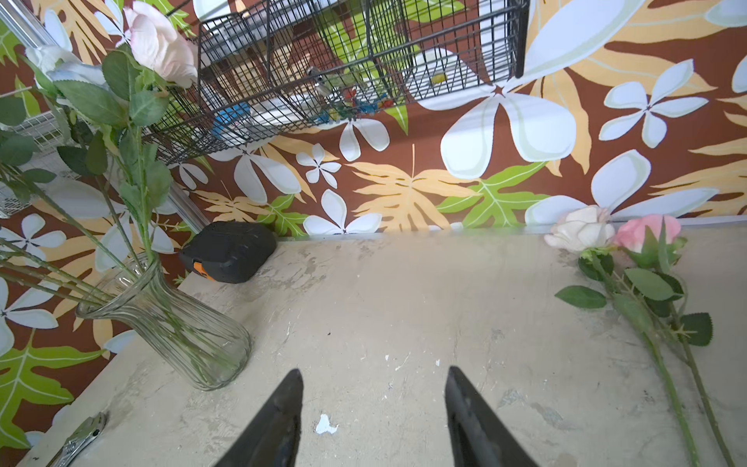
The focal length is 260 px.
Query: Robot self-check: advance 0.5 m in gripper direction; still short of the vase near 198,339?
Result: no
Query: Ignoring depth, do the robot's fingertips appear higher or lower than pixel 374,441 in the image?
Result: higher
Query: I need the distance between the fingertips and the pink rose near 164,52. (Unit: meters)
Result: 0.377
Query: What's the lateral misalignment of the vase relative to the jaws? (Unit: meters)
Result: left 0.261
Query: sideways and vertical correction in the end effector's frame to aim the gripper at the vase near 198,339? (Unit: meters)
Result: left 0.261 and down 0.219
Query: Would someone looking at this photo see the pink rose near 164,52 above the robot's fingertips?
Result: yes
